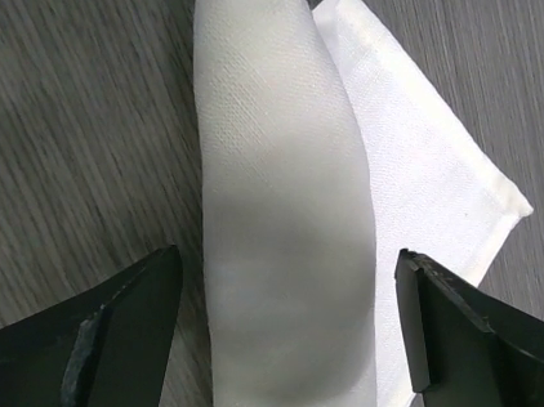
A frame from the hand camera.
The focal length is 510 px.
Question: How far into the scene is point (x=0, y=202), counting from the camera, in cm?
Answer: 13.7

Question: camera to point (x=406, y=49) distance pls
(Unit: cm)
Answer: 19.2

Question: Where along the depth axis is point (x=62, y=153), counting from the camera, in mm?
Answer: 142

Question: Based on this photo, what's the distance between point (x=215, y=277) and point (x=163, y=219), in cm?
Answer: 2.7

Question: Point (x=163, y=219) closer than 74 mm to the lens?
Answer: No.

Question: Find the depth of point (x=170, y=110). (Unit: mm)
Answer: 154

